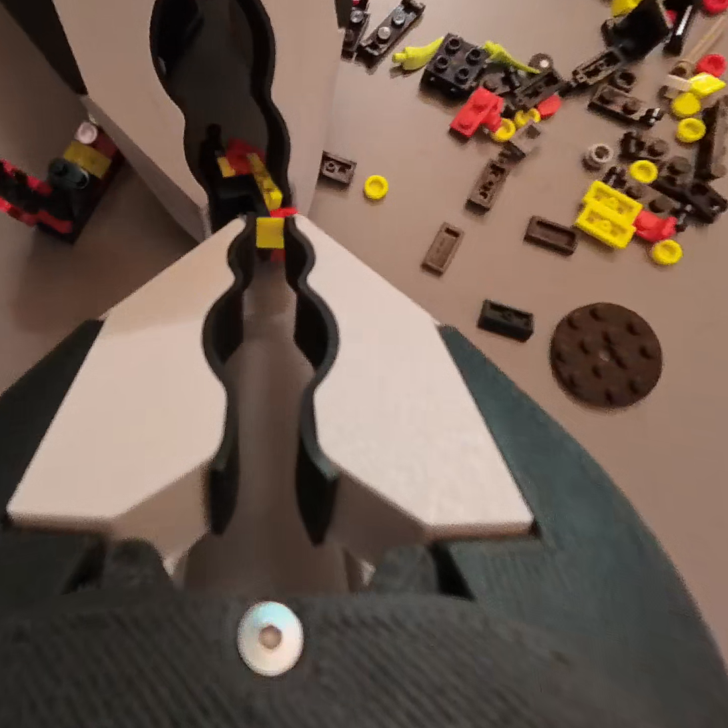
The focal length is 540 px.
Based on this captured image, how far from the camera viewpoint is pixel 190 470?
0.070 metres

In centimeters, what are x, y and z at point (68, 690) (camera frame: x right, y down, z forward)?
(-2.6, 2.8, 4.9)

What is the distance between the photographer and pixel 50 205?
148 mm

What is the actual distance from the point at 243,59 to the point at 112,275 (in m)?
0.092

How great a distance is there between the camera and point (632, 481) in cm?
18.8

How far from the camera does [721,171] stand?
184mm

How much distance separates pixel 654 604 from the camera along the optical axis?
0.223 ft

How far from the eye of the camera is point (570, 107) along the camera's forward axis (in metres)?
0.187

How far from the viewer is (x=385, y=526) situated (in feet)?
0.241

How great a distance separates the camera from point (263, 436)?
176mm

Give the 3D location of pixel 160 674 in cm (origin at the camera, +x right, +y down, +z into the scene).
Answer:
(-1.9, 2.7, 5.1)

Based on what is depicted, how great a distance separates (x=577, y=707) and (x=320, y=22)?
0.139 metres

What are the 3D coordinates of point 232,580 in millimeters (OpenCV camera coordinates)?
(-43, 64, 175)

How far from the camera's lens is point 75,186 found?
0.158 metres
